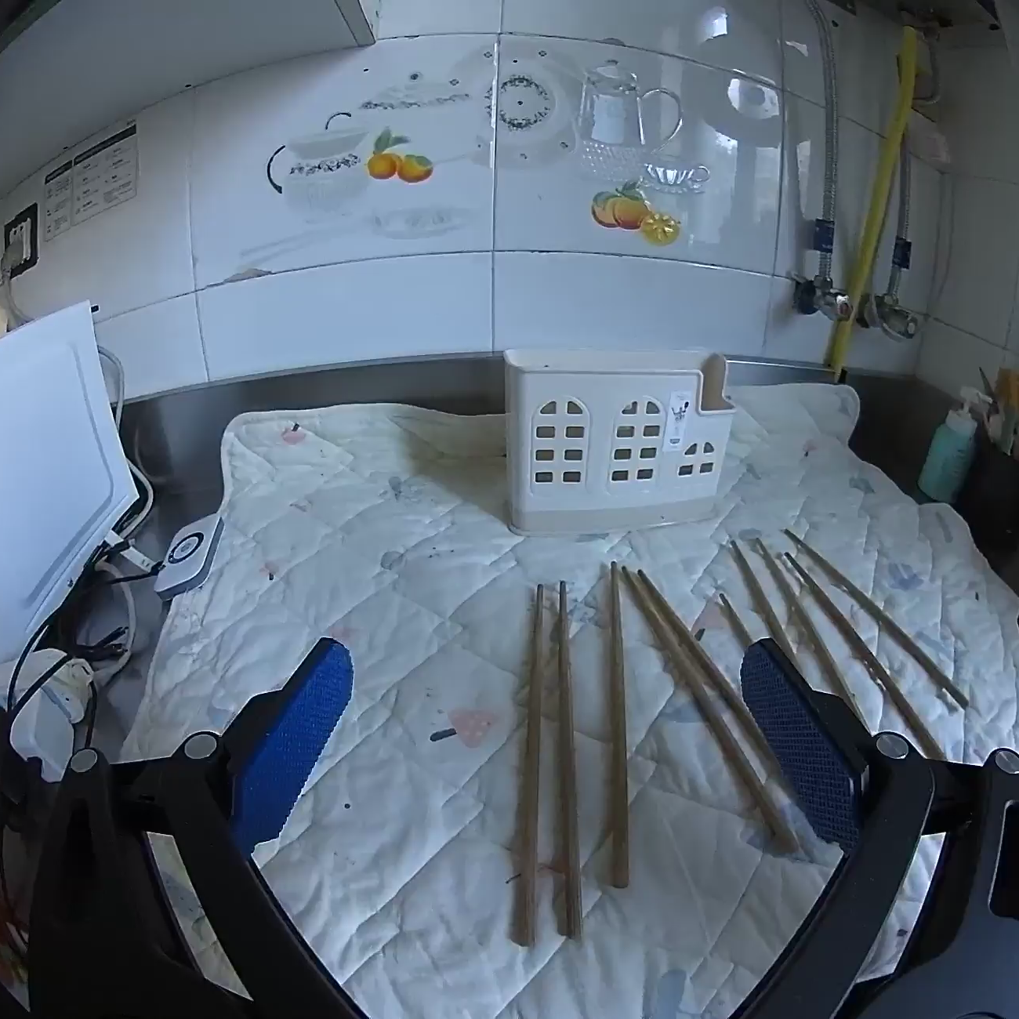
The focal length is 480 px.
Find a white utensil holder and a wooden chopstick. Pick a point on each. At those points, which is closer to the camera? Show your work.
White utensil holder: pixel (614, 440), depth ~ 37.2 cm
Wooden chopstick: pixel (683, 666), depth ~ 28.3 cm
Comparison: 28.3 < 37.2
Closer to the camera: wooden chopstick
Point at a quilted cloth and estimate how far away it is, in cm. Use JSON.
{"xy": [366, 532], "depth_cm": 39.7}
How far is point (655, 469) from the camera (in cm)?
39.4
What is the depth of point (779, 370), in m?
0.540
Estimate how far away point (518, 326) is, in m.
0.484
